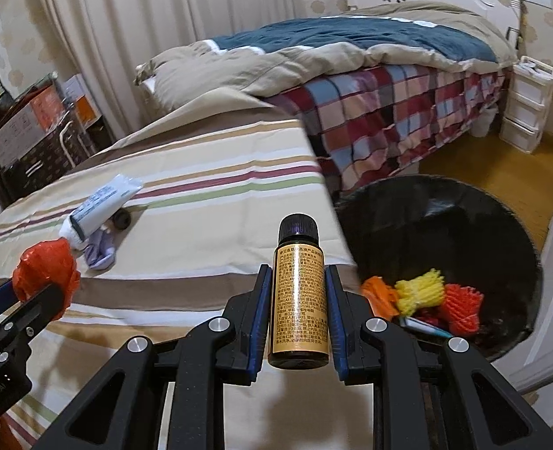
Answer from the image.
Q1. dist the bed at (x=342, y=56) to point (x=489, y=273)?
Options: 51 centimeters | 25 centimeters | 12 centimeters
A1. 51 centimeters

Q2. I'd like the distance from the camera to the bed at (x=342, y=56).
Options: 50 centimeters | 156 centimeters | 88 centimeters | 28 centimeters
A2. 50 centimeters

Q3. The pale blue-and-white tube at (x=105, y=201) is how far from the camera?
Options: 41 centimeters | 23 centimeters | 74 centimeters
A3. 23 centimeters

Q4. The pale lilac scrap at (x=99, y=255) and the pale blue-and-white tube at (x=105, y=201): distance?
Options: 9 centimeters | 5 centimeters
A4. 5 centimeters

Q5. Given point (x=225, y=92) and the small brown bottle at (x=297, y=297), return the one closer to the camera.
Options: the small brown bottle at (x=297, y=297) | point (x=225, y=92)
A5. the small brown bottle at (x=297, y=297)

Q6. What's the distance to point (x=460, y=155) from the camera position?
Options: 239 centimeters | 119 centimeters
A6. 119 centimeters

Q7. depth from camera for the pale lilac scrap at (x=99, y=255)
Options: 31 centimeters | 22 centimeters
A7. 22 centimeters

Q8. how far away is point (x=151, y=140) from the camera in this shot
Options: 69 centimeters | 122 centimeters | 39 centimeters
A8. 39 centimeters

